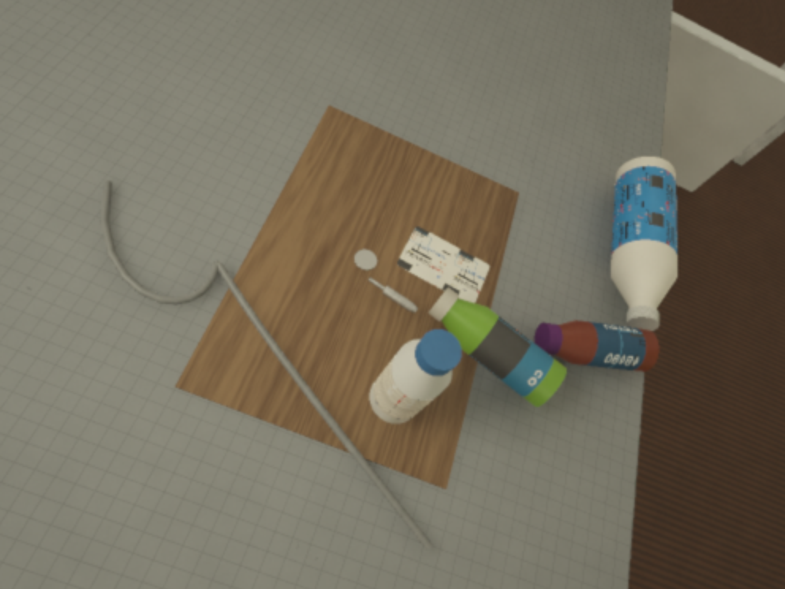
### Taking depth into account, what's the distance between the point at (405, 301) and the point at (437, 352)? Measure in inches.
approx. 5.6 in

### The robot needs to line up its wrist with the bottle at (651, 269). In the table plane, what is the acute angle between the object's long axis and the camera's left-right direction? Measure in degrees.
approx. 76°

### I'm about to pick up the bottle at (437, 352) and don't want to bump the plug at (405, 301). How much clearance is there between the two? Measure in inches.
approx. 2.4 in

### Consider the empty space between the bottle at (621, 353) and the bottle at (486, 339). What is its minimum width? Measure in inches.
approx. 0.2 in

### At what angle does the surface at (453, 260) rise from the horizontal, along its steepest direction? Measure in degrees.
approx. 0°

